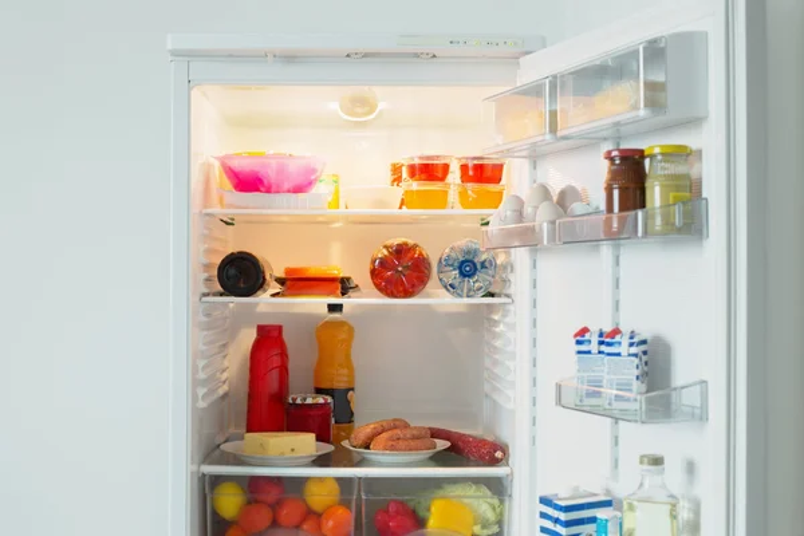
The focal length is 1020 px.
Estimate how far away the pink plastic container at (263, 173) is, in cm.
253.1
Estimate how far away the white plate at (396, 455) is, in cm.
247.5
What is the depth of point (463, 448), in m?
2.510
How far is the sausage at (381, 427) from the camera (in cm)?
251.6
